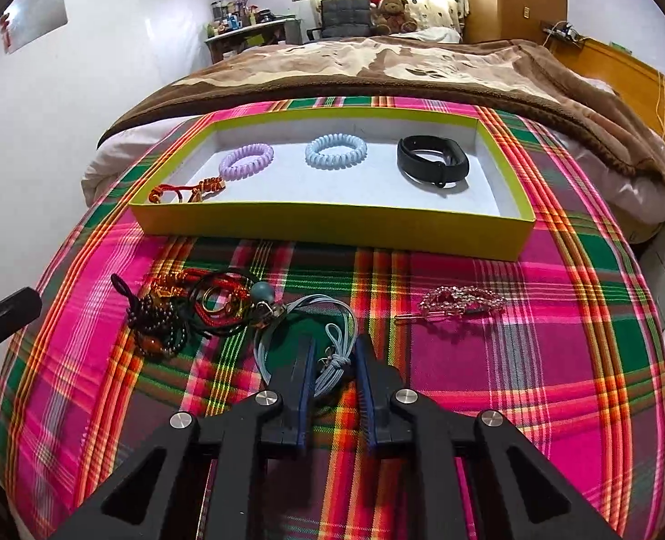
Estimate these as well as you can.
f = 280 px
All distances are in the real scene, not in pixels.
dist pixel (260, 270) to pixel (126, 385)?
10.8 centimeters
If you stretched a string from pixel (170, 230) straight to pixel (368, 34), how long would it be?
236.9 centimeters
how far between pixel (272, 191) and pixel (548, 155)
29.0 centimeters
distance camera pixel (272, 191)
20.5 centimeters
depth from camera for pixel (368, 34)
162.6 centimeters
